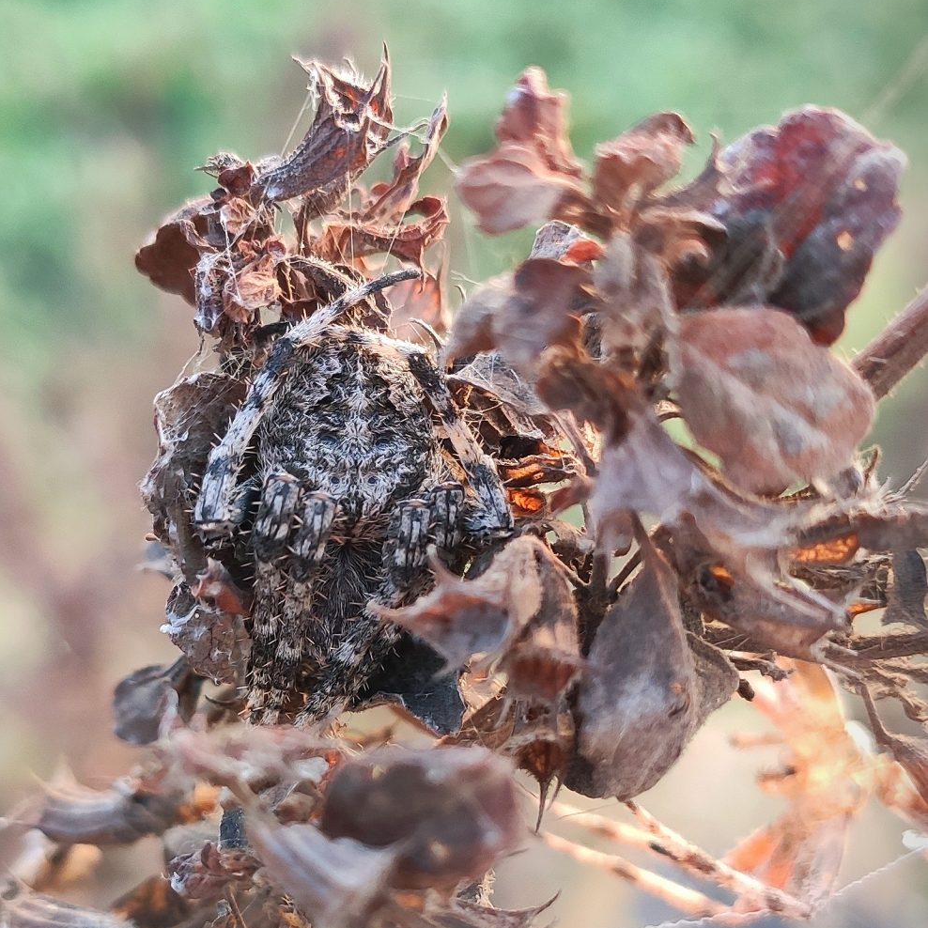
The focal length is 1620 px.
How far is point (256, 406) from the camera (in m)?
0.073
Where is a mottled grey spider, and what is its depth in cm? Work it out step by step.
Position in the image: (344, 502)
Edge pixels: (301, 714), (392, 276)
Size in the image = sqrt((392 - 301)^2 + (714 - 276)^2) = 447 px
True size ≈ 2.0 cm
Depth = focal length * true size / size in the image = 1620 * 2.0 / 447 = 7.2 cm
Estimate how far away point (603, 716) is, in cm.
6.6
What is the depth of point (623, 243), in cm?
6.0
